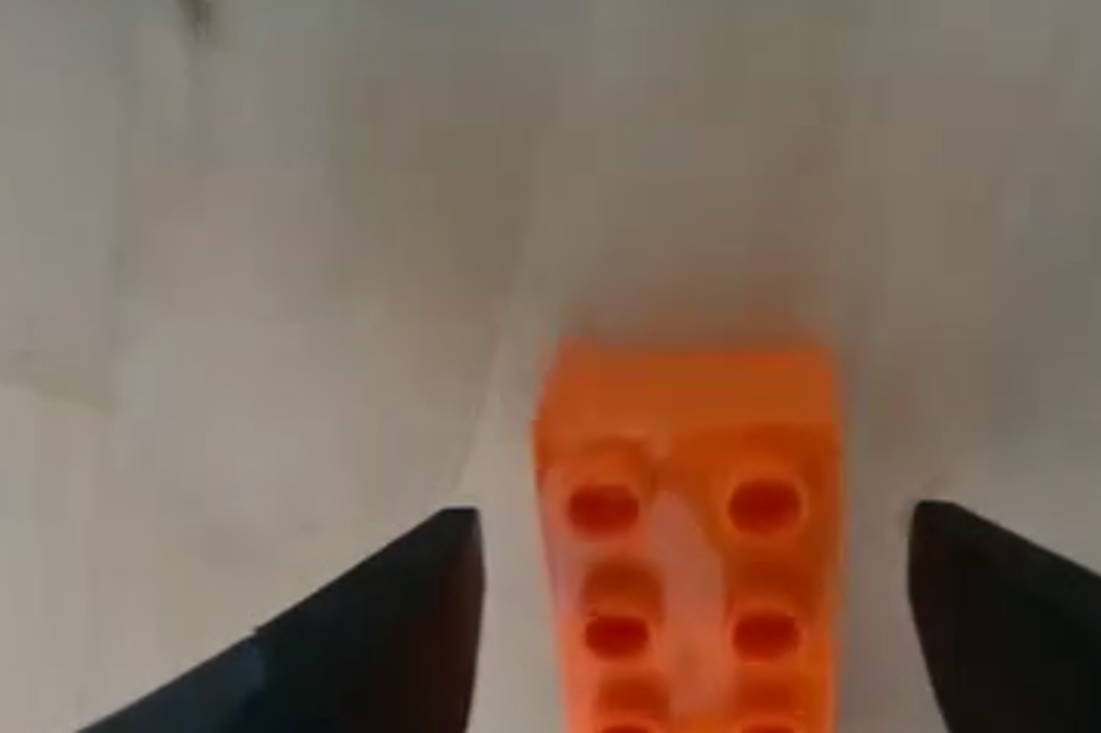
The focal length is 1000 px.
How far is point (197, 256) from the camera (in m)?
0.115
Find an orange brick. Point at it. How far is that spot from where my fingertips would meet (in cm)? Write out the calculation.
Where the fingertips would meet: at (698, 567), depth ≈ 11.0 cm
Orange brick: at (688, 636), depth ≈ 10.9 cm
Forward = object depth - fingertip depth = 10.9 - 11.0 = -0.1 cm
Right of the fingertips ≈ -0.1 cm
Down from the fingertips ≈ 0.8 cm
Total distance = √(forward² + right² + down²) = √((-0.1)² + (-0.1)² + 0.8²) = 0.8 cm
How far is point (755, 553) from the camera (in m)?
0.102
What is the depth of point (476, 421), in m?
0.121
